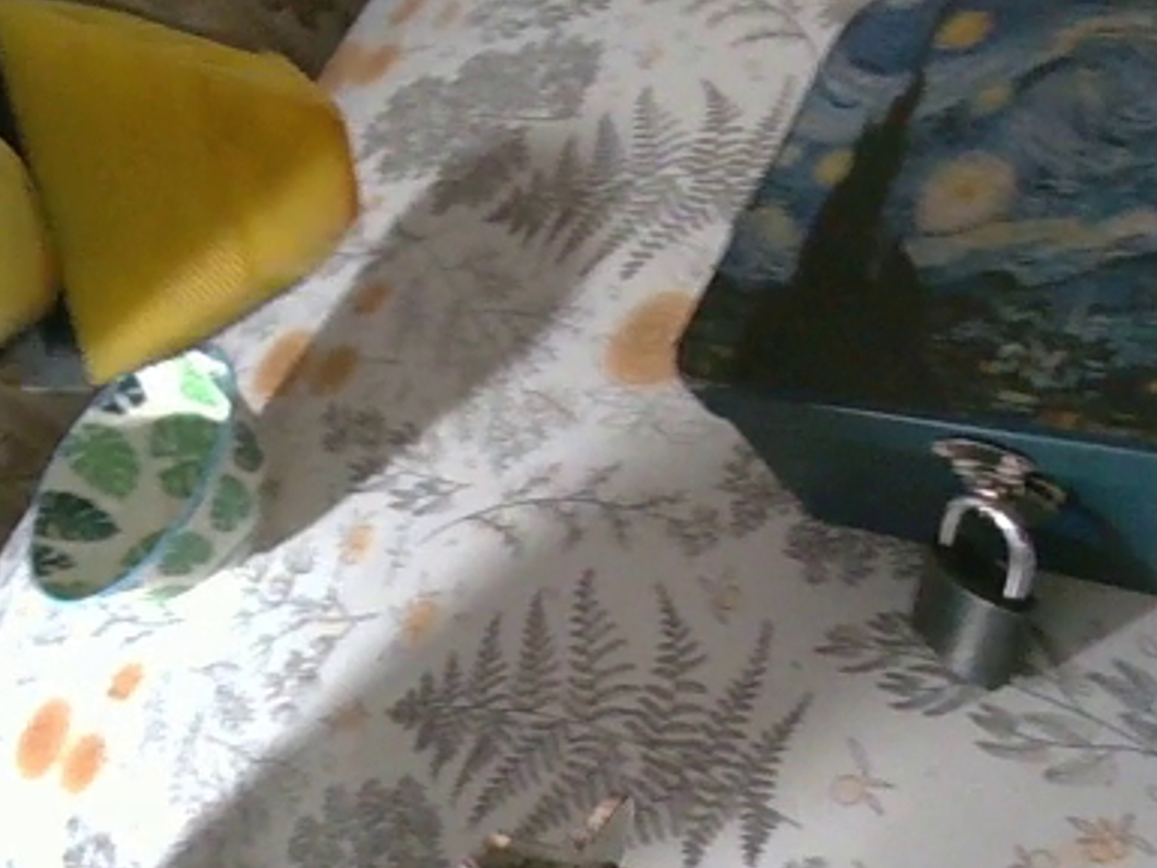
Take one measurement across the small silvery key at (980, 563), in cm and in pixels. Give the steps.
True size ≈ 2.7 cm
Edge pixels: (926, 556), (1034, 571)
Apparent size = √((1034 - 926)² + (571 - 556)²) = 109 px
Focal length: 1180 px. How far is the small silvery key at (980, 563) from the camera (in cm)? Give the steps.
Distance from the camera = focal length × true size / apparent size = 1180 × 2.7 / 109 = 29.2 cm
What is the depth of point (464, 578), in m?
0.421
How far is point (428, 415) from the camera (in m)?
0.474
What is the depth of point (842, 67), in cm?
31.5
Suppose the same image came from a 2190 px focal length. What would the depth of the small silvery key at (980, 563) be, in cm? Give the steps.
Distance from the camera = focal length × true size / apparent size = 2190 × 2.7 / 109 = 54.2 cm
